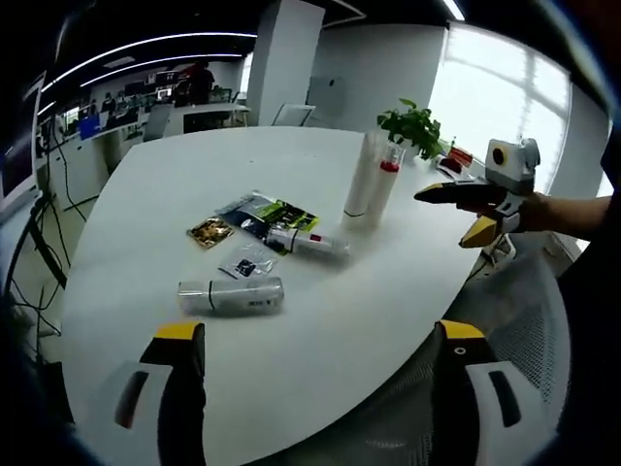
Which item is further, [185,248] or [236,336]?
[185,248]

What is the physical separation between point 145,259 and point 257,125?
9.420 feet

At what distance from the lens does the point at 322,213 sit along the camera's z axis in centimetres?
41.2

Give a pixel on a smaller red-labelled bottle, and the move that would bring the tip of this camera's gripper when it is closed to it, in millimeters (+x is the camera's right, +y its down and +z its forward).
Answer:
(305, 241), offset (-12, -37, 169)

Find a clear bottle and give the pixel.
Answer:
[232,294]

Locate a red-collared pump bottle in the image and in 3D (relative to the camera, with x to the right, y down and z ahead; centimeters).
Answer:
(385, 190), at (13.0, -7.6, 35.8)

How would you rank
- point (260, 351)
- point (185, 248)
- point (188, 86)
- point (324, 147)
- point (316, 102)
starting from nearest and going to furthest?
1. point (260, 351)
2. point (185, 248)
3. point (324, 147)
4. point (188, 86)
5. point (316, 102)

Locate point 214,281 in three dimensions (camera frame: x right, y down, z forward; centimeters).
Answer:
(-11.5, 5.6, 21.0)

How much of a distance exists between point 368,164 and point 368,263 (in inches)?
6.18

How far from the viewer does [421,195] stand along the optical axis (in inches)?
10.84

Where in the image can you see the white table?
[145,193]

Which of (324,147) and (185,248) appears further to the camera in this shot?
(324,147)

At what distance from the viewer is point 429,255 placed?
36.4 centimetres

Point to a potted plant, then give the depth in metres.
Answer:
[416, 125], 0.851 metres

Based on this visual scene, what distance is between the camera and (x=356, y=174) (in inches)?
12.50

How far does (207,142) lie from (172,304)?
735 mm

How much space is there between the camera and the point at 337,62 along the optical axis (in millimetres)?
2594

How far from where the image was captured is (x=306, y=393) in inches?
6.11

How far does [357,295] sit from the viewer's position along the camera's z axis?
26.6 cm

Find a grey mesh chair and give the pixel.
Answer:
(505, 320)

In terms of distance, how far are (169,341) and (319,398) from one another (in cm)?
15.8

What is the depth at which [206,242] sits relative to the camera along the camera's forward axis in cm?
28.8

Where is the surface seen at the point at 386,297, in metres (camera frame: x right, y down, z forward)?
(0.102, 0.093, 0.269)
